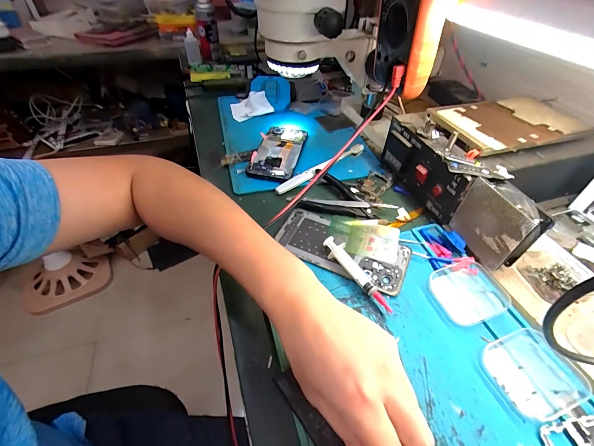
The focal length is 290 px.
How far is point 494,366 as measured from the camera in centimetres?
26.8

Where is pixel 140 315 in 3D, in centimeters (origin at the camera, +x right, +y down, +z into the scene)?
(-59.5, 35.1, 111.7)

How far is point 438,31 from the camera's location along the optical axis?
321mm

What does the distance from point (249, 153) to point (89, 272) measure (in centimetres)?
107.0

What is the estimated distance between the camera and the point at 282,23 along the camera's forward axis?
1.312 feet

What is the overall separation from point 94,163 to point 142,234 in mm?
1116

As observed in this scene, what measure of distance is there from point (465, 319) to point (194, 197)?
0.300 meters

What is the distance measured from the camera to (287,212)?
0.390 metres

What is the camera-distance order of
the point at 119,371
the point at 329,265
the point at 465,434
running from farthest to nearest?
the point at 119,371 → the point at 329,265 → the point at 465,434

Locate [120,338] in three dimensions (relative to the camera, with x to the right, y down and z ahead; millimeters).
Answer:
(-633, 411, 1050)

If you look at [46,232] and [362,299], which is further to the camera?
[362,299]

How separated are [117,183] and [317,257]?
0.738 ft

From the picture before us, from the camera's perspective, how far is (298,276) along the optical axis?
244mm

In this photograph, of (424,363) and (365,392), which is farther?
(424,363)

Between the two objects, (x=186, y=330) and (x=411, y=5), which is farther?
(x=186, y=330)

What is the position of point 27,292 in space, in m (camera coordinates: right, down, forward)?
(-1.017, 0.261, 1.105)

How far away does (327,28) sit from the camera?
1.287 feet

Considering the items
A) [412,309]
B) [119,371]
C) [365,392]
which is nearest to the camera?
[365,392]

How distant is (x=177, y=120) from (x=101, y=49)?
32.7 cm

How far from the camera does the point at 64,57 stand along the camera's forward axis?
0.751m

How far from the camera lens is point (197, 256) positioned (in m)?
1.294

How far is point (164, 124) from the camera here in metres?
1.115

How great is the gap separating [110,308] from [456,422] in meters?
1.240
